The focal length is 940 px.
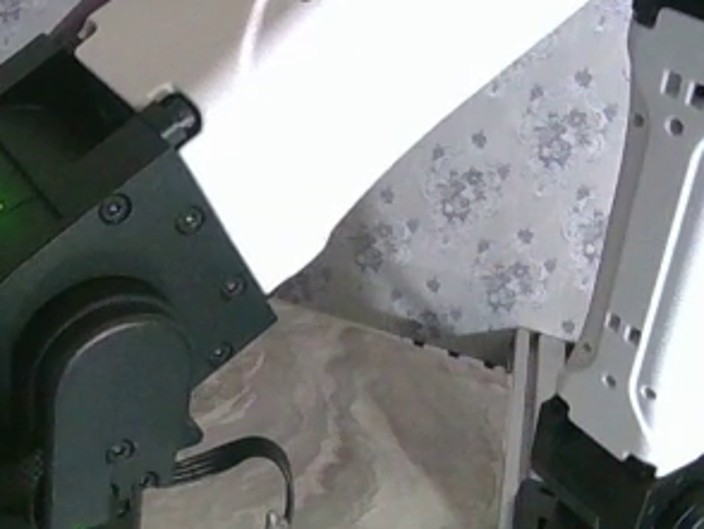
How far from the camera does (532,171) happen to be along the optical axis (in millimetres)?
759

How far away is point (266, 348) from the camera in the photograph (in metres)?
0.688

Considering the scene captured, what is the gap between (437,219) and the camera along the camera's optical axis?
2.591 ft

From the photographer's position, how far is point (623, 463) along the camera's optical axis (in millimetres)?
427

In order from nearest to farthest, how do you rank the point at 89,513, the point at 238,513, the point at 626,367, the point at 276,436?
the point at 89,513
the point at 626,367
the point at 238,513
the point at 276,436

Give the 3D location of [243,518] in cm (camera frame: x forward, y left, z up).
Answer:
(52.4, 6.2, -14.5)

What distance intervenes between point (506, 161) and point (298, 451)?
0.302 m

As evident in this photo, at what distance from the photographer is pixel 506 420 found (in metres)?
0.678

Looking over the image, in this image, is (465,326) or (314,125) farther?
(465,326)

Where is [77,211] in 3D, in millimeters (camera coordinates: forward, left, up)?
(174, 52, 10)

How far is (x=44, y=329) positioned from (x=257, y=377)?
48.2 centimetres

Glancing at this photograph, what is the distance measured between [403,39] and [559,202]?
0.575 meters

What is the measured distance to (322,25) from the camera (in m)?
0.198

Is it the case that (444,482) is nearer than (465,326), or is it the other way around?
(444,482)

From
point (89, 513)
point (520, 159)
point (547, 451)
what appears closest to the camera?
point (89, 513)

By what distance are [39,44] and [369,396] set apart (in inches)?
18.94

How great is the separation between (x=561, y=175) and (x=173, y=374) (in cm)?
60.8

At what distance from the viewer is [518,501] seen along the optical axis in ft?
1.724

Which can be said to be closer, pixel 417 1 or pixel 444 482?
pixel 417 1

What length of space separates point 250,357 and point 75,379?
50.0 cm

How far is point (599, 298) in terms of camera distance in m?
0.411

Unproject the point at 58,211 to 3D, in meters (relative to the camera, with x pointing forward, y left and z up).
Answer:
(0.176, 0.056, 0.010)

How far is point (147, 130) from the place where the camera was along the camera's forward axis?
0.184 metres
